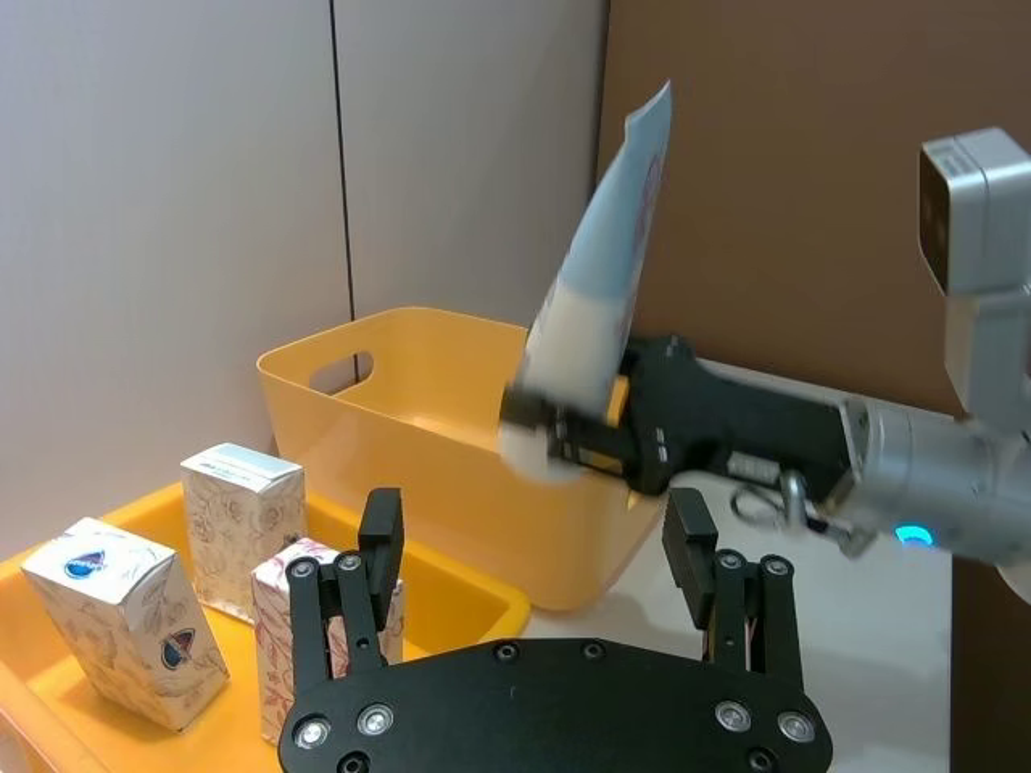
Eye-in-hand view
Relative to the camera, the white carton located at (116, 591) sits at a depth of 27 centimeters.
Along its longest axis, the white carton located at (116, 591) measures 11 centimeters.
